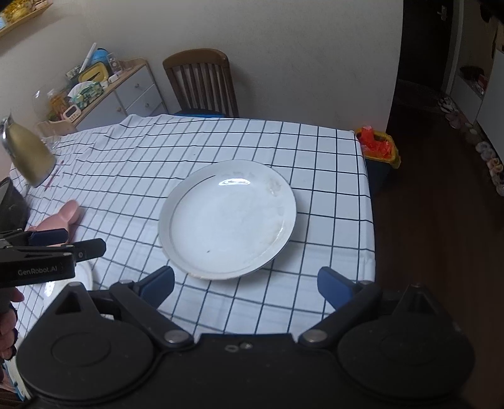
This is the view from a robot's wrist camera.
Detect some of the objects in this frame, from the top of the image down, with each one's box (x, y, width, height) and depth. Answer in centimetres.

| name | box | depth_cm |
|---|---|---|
| wooden chair | [163, 48, 76, 70] | 106.7 |
| white drawer cabinet | [73, 59, 94, 72] | 103.2 |
| yellow plastic container | [78, 62, 31, 21] | 88.2 |
| white digital timer | [63, 104, 19, 18] | 73.5 |
| yellow plastic container | [355, 128, 46, 41] | 98.5 |
| trash can | [355, 128, 46, 68] | 103.5 |
| white plate | [158, 160, 138, 120] | 36.3 |

